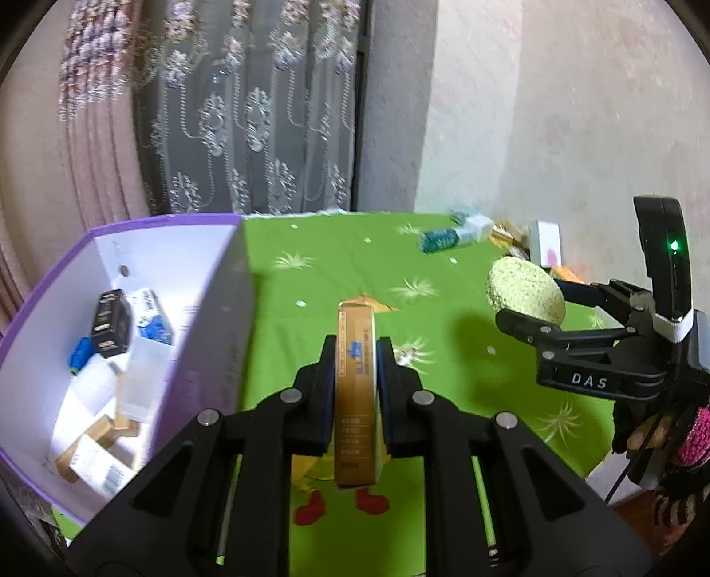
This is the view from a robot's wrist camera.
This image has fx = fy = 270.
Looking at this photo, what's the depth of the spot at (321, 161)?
82 cm.
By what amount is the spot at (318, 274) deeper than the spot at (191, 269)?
8 cm.
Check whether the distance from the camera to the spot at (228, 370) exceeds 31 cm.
Nope.
